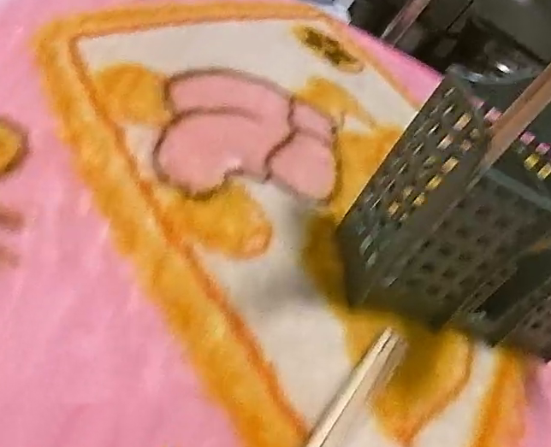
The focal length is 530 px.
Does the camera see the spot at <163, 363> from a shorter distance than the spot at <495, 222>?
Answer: Yes
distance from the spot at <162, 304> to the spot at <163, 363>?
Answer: 2.9 cm
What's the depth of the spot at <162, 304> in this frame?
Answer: 22.2 cm
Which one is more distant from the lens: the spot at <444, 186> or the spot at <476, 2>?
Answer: The spot at <476, 2>
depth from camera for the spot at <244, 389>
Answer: 20.9 cm
